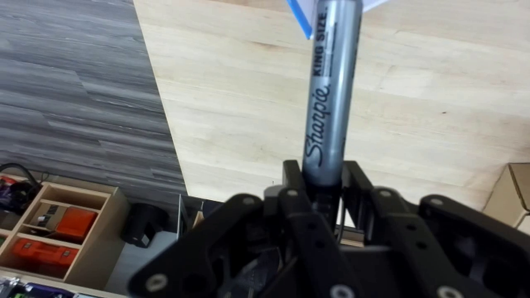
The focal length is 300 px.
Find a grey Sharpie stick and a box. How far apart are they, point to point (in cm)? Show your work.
Grey Sharpie stick: at (331, 91), depth ≈ 13.7 cm
Box: at (301, 18), depth ≈ 19.9 cm
Offset across the image ≈ 6.0 cm
Depth offset = 19.9 - 13.7 = 6.2 cm
Distance = sqrt(offset across the image^2 + depth offset^2) = sqrt(6.0^2 + 6.2^2) = 8.6 cm
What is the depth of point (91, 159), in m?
2.63
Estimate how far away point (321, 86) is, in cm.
13.8
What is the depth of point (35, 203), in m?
3.07
